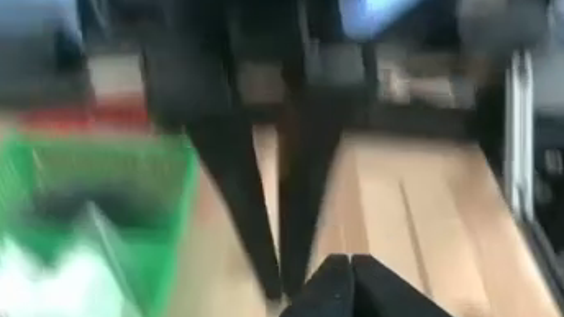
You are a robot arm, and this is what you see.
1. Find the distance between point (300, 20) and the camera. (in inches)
6.3
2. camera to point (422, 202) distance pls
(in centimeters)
49.0
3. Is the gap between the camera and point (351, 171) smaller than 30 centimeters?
nope
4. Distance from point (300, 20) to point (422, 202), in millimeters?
361
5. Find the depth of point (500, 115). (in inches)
21.2
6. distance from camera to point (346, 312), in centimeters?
7.6
